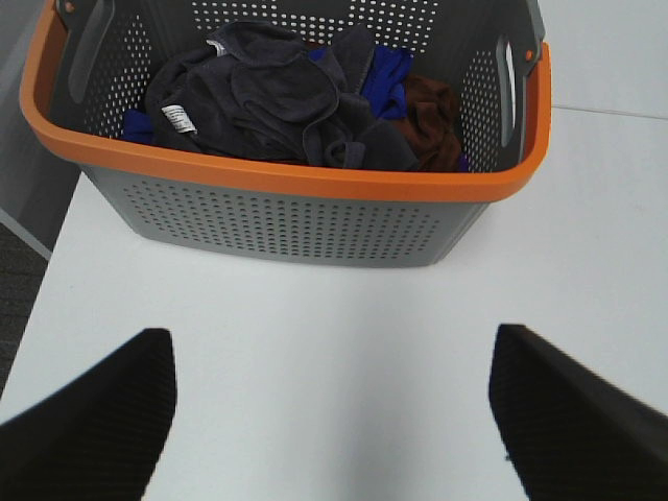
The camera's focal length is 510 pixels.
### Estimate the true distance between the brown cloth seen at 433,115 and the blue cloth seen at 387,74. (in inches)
2.7 in

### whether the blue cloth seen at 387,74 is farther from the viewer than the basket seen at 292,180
yes

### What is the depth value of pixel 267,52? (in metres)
0.553 m

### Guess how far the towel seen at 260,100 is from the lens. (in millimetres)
475 mm

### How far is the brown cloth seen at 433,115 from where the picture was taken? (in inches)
20.0 in

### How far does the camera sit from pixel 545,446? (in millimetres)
97 mm

